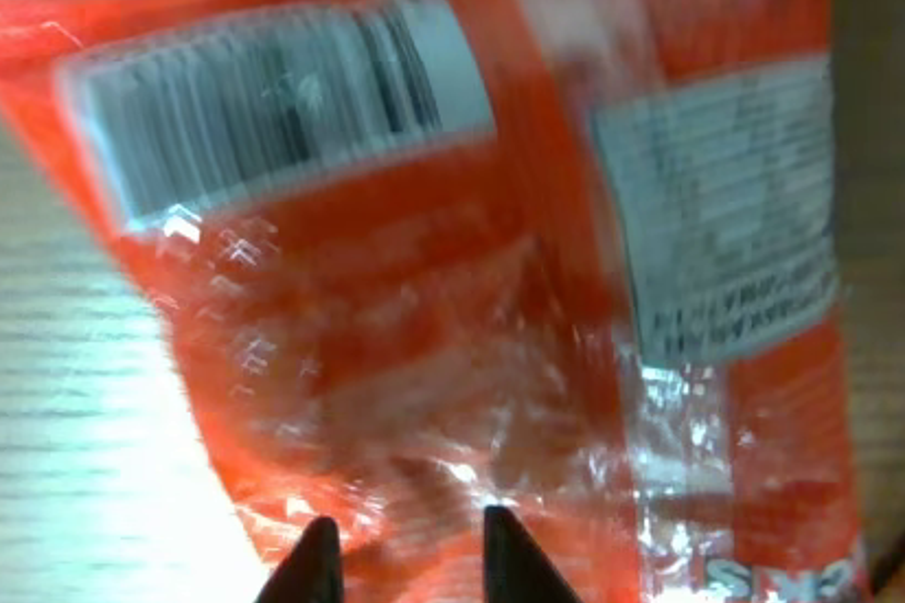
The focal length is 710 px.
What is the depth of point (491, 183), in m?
0.079
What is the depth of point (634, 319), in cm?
8.1
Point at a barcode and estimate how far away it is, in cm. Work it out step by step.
Location: (237, 106)
Endpoints: (89, 149), (467, 44)
Size in pixels = sqrt((467 - 89)**2 + (149 - 44)**2) = 392 px
Actual size ~ 4.4 cm
Depth = focal length * actual size / size in pixels = 710 * 4.4 / 392 = 8.0 cm
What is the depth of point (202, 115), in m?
0.078
